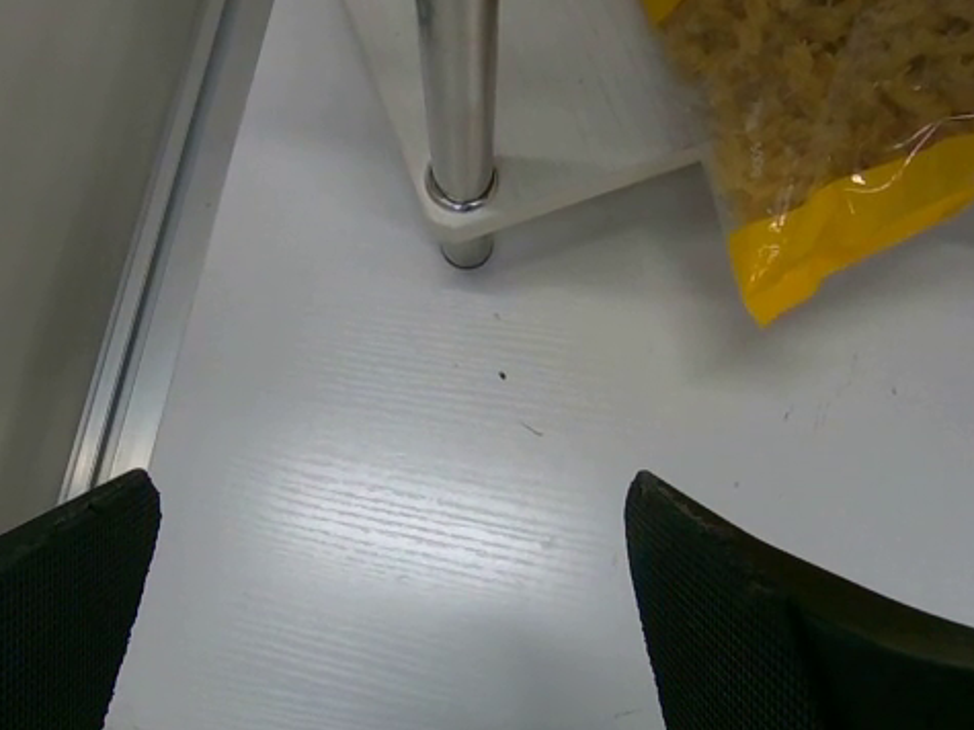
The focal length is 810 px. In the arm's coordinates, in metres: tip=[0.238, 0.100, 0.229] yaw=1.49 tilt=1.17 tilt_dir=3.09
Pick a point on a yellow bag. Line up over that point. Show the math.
Yellow bag: pixel (872, 42)
Where the gripper would land: (439, 570)
Gap right in the image ~ 0.162 m
Gap up in the image ~ 0.180 m
Image right, in the arm's axes = (cos(yaw), sin(yaw)) = (cos(1.49), sin(1.49)) = (0.081, 0.997)
Image up, in the arm's axes = (-sin(yaw), cos(yaw)) = (-0.997, 0.081)
Move = gap right * image right + gap up * image up = 0.162 * (0.081, 0.997) + 0.180 * (-0.997, 0.081) = (-0.166, 0.176) m
New position = tip + move = (0.238, 0.100) + (-0.166, 0.176) = (0.072, 0.276) m
Distance to move = sqrt((-0.166)**2 + 0.176**2) = 0.242 m
Lined up before moving (within 0.02 m)? 0.242 >= 0.02, so no
